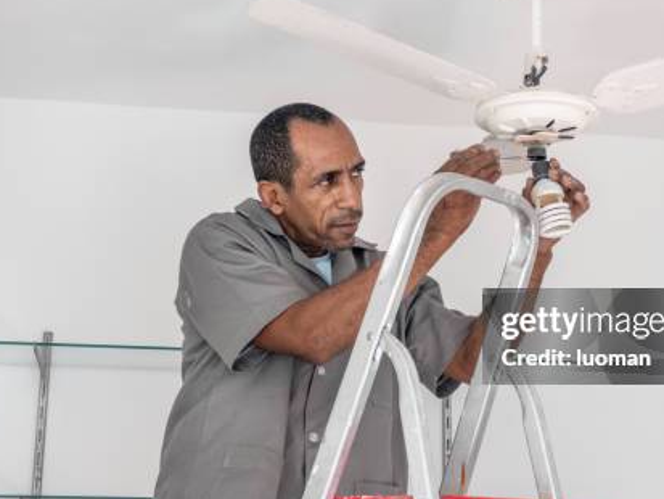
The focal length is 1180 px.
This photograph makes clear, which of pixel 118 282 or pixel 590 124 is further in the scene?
pixel 118 282

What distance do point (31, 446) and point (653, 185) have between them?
1.57 m

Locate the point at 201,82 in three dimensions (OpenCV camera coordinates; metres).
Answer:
(-0.29, -0.37, 2.61)

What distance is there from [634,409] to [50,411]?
1317mm

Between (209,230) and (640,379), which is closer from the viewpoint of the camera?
(209,230)

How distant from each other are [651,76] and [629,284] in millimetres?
1298

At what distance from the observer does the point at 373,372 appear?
1.27 meters

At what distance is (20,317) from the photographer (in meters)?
2.60

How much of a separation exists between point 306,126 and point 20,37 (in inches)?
37.6

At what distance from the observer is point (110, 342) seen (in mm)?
2576

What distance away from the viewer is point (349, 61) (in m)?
2.47

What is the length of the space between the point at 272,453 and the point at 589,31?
119 centimetres

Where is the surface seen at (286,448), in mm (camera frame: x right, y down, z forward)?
(-58, 257, 1542)

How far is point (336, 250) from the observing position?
1.68m

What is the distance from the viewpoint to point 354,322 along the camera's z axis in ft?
4.46

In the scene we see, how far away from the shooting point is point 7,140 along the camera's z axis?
2708 mm

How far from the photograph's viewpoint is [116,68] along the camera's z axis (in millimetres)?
2544

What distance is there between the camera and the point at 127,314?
261 cm

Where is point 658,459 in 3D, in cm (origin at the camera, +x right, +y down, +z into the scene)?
(75, 49, 271)

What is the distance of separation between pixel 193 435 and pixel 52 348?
107cm
